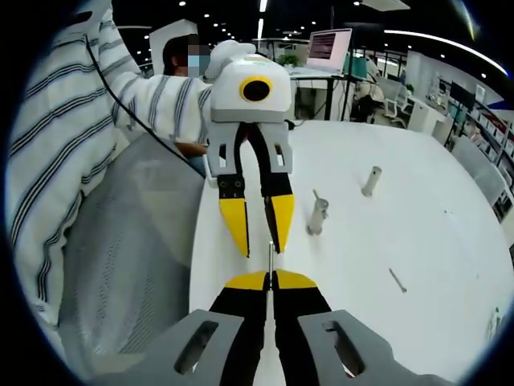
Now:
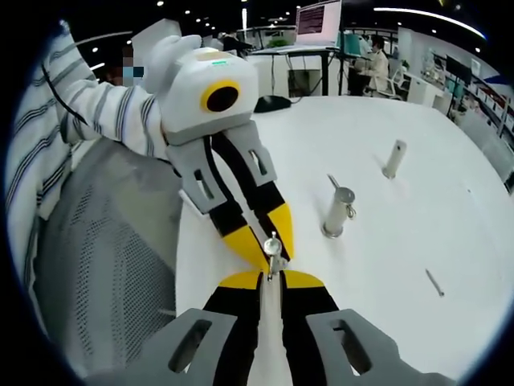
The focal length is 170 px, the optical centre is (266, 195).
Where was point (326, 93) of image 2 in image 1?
[328, 118]
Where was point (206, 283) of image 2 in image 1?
[218, 260]
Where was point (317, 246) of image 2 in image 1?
[302, 240]
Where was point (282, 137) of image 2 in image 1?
hidden
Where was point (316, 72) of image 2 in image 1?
[322, 93]
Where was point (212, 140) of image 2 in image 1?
moved
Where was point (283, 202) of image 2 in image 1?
moved
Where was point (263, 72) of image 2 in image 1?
hidden
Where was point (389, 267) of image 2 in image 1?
[356, 261]
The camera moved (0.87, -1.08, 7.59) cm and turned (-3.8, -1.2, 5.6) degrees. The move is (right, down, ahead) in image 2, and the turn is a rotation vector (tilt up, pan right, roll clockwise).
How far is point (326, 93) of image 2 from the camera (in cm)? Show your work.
Match in image 1: (328, 118)
Lens distortion: too large to triangulate
Estimated depth ≈ 74.6 cm
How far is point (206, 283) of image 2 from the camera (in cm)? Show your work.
Match in image 1: (218, 260)
Lens distortion: too large to triangulate
Estimated depth ≈ 16.1 cm
